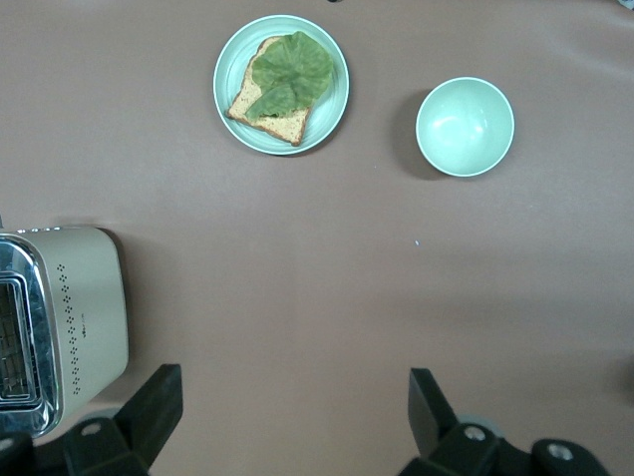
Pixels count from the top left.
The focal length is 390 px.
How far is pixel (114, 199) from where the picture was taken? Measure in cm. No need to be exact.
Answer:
Approx. 61 cm.
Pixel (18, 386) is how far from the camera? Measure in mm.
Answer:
Approx. 469 mm.
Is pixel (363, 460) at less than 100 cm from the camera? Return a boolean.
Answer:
True
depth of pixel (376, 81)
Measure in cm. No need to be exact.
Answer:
Approx. 58 cm.
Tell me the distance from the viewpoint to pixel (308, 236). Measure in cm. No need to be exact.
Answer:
Approx. 61 cm.
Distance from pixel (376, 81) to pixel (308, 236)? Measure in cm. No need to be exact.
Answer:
Approx. 26 cm.
